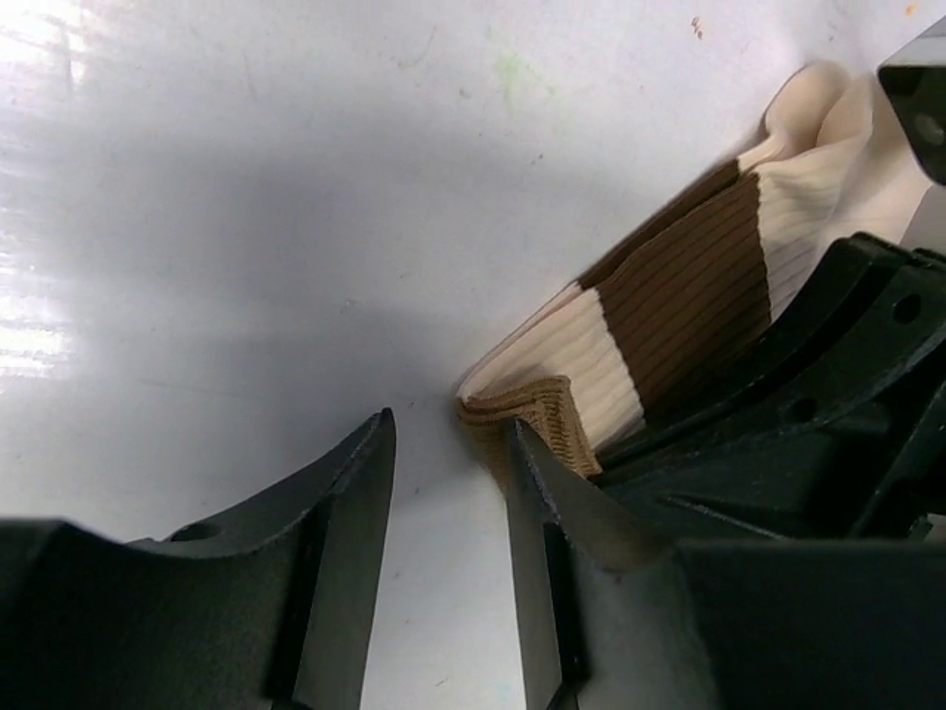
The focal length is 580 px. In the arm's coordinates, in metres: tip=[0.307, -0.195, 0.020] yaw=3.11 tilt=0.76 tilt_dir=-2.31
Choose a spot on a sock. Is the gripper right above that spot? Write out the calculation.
Sock: pixel (677, 299)
Spot straight below the gripper: (429, 413)
Gap right in the image ≈ 0.083 m
Gap up in the image ≈ 0.025 m
Image right, in the arm's axes = (cos(yaw), sin(yaw)) = (cos(3.11), sin(3.11)) = (-1.000, 0.032)
Image up, in the arm's axes = (-sin(yaw), cos(yaw)) = (-0.032, -1.000)
Move = gap right * image right + gap up * image up = 0.083 * (-1.000, 0.032) + 0.025 * (-0.032, -1.000) = (-0.084, -0.022) m
Target = tip + move = (0.307, -0.195) + (-0.084, -0.022) = (0.223, -0.217) m
Length of the move = sqrt((-0.084)^2 + (-0.022)^2) = 0.087 m
Lined up (within 0.02 m)? 0.087 >= 0.02, so no
